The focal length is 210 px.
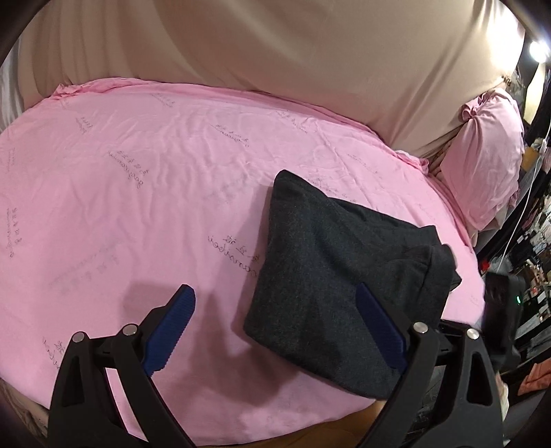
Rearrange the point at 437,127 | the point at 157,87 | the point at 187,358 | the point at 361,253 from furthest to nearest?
the point at 437,127 > the point at 157,87 > the point at 361,253 > the point at 187,358

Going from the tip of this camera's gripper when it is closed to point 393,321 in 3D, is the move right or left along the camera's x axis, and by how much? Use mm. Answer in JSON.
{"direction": "right", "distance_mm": 50}

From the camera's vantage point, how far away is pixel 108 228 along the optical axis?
7.10 inches

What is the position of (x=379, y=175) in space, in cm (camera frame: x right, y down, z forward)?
(27.8, -12.8, 50.2)

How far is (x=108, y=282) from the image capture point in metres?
0.148

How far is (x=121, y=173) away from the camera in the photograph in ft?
0.759

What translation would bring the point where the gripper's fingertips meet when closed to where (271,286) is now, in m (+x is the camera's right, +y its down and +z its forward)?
(-0.003, 0.024, 0.062)

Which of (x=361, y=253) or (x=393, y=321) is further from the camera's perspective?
(x=361, y=253)

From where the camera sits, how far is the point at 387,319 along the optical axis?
2.97 inches

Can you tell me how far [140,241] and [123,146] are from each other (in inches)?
7.69

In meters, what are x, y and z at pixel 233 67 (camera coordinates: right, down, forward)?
(-0.103, -0.389, 0.413)

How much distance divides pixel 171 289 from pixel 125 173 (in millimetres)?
183

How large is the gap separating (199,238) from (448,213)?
818 mm

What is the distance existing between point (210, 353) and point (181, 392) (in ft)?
0.152

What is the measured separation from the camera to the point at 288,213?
0.250 meters

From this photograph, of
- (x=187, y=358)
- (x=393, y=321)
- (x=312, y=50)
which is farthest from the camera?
(x=312, y=50)

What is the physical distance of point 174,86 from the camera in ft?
1.428

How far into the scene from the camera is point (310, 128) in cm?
52.6

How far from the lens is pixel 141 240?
190 mm

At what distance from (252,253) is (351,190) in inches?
10.09

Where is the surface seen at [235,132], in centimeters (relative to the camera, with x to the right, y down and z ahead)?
(-8.0, -18.5, 39.4)

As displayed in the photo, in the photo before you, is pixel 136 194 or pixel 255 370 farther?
pixel 136 194

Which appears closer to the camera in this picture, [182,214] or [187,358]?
[187,358]

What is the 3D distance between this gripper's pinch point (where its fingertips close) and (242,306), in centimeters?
7.8

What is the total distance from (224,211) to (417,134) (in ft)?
2.505

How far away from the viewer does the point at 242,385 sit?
138 millimetres

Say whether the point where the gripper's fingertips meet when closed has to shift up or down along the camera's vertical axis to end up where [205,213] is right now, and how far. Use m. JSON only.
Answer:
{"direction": "up", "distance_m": 0.047}
